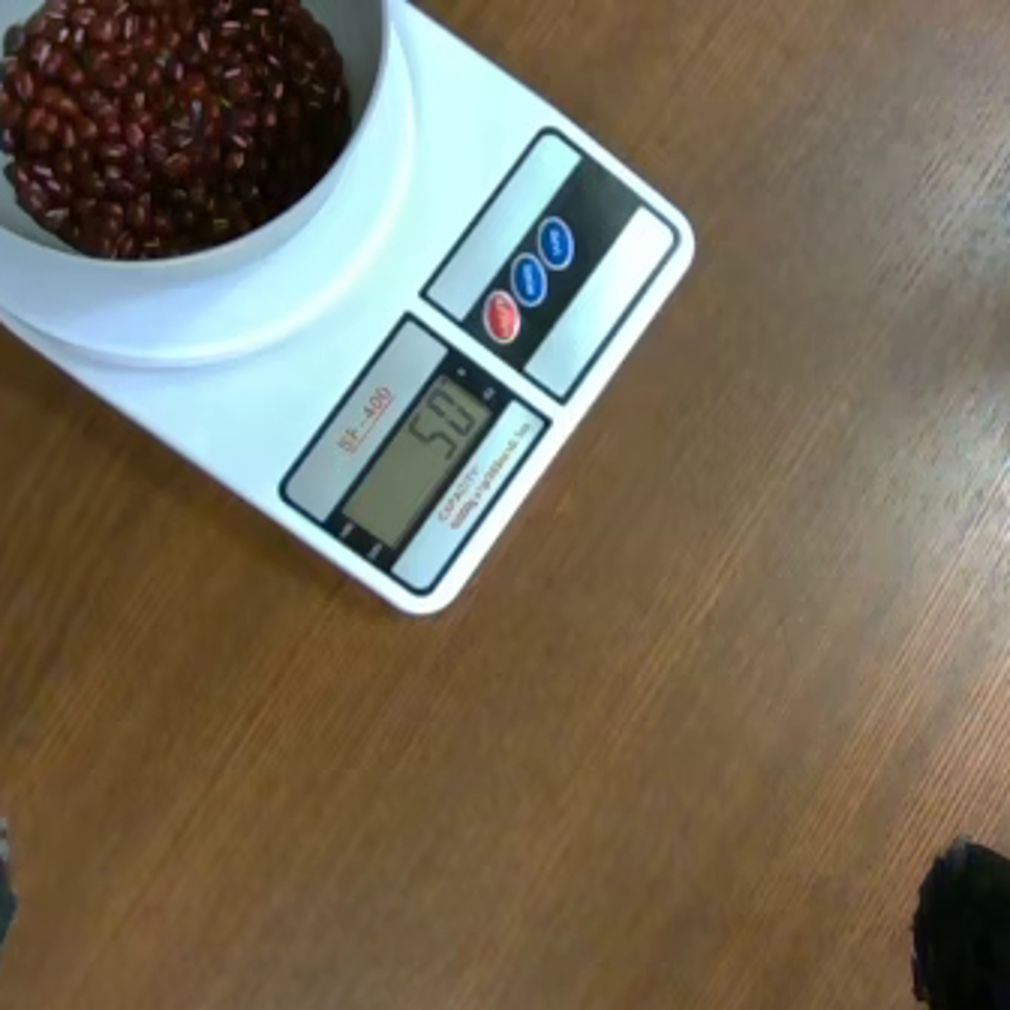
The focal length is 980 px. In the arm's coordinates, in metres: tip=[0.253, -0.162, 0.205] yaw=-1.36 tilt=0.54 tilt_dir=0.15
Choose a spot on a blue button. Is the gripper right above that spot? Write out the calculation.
Blue button: at (554, 235)
Spot straight below the gripper: (450, 703)
Offset right in the picture ~ 0.030 m
Offset up in the picture ~ 0.146 m
Picture right, in the arm's axes = (cos(yaw), sin(yaw)) = (cos(-1.36), sin(-1.36)) = (0.209, -0.978)
Picture up, in the arm's axes = (-sin(yaw), cos(yaw)) = (0.978, 0.209)
Move = offset right * picture right + offset up * picture up = 0.030 * (0.209, -0.978) + 0.146 * (0.978, 0.209) = (0.149, 0.001) m
Target = tip + move = (0.253, -0.162) + (0.149, 0.001) = (0.402, -0.161) m
Length of the move = sqrt(0.149**2 + 0.001**2) = 0.149 m
Lined up (within 0.02 m)? 0.149 >= 0.02, so no
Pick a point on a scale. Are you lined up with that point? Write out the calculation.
Scale: at (374, 374)
Spot straight below the gripper: (450, 703)
Offset right in the picture ~ -0.025 m
Offset up in the picture ~ 0.100 m
Picture right, in the arm's axes = (cos(yaw), sin(yaw)) = (cos(-1.36), sin(-1.36)) = (0.209, -0.978)
Picture up, in the arm's axes = (-sin(yaw), cos(yaw)) = (0.978, 0.209)
Move = offset right * picture right + offset up * picture up = -0.025 * (0.209, -0.978) + 0.100 * (0.978, 0.209) = (0.093, 0.045) m
Target = tip + move = (0.253, -0.162) + (0.093, 0.045) = (0.346, -0.117) m
Length of the move = sqrt(0.093**2 + 0.045**2) = 0.103 m
Lined up (within 0.02 m)? 0.103 >= 0.02, so no
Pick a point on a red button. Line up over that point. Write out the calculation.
Red button: at (500, 311)
Spot straight below the gripper: (450, 703)
Offset right in the picture ~ 0.014 m
Offset up in the picture ~ 0.122 m
Picture right, in the arm's axes = (cos(yaw), sin(yaw)) = (cos(-1.36), sin(-1.36)) = (0.209, -0.978)
Picture up, in the arm's axes = (-sin(yaw), cos(yaw)) = (0.978, 0.209)
Move = offset right * picture right + offset up * picture up = 0.014 * (0.209, -0.978) + 0.122 * (0.978, 0.209) = (0.122, 0.012) m
Target = tip + move = (0.253, -0.162) + (0.122, 0.012) = (0.375, -0.150) m
Length of the move = sqrt(0.122**2 + 0.012**2) = 0.123 m
Lined up already (within 0.02 m)? 0.123 >= 0.02, so no
